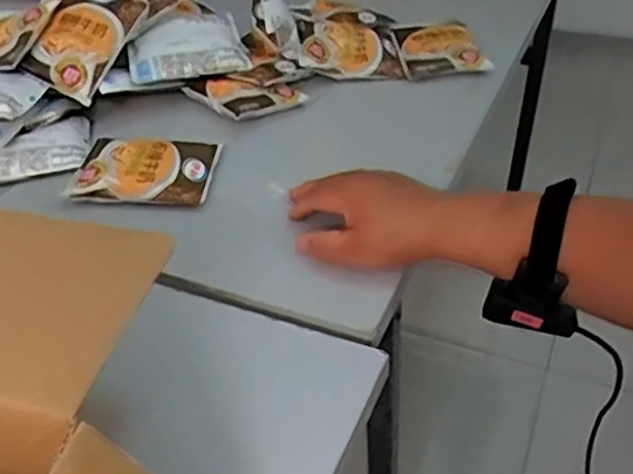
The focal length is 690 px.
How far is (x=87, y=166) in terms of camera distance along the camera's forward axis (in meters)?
0.668

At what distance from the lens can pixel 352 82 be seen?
0.822 metres

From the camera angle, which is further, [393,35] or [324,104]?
[393,35]

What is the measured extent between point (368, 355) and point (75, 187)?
13.00 inches

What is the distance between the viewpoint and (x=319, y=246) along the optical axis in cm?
57.6

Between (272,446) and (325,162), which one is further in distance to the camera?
(325,162)

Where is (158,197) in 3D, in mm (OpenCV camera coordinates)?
(-147, -37, 643)

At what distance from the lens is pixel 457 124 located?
2.783 feet

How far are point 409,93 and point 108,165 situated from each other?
0.366 metres

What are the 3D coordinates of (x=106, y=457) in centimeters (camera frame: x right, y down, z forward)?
(-10.0, 10.5, 32.6)

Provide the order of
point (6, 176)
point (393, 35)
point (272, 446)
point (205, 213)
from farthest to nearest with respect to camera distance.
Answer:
point (393, 35) → point (6, 176) → point (205, 213) → point (272, 446)

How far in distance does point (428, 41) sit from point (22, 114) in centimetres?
48.6

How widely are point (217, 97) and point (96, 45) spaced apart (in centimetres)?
13.5

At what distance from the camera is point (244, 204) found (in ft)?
2.102

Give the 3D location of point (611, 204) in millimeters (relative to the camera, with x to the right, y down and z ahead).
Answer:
(210, -23, 486)

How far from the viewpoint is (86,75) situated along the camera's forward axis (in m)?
0.723

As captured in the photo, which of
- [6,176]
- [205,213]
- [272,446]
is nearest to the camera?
[272,446]

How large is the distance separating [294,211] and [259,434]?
194 mm

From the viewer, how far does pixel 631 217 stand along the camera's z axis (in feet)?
1.565

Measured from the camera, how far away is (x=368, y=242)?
55.3 centimetres

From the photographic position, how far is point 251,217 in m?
0.633
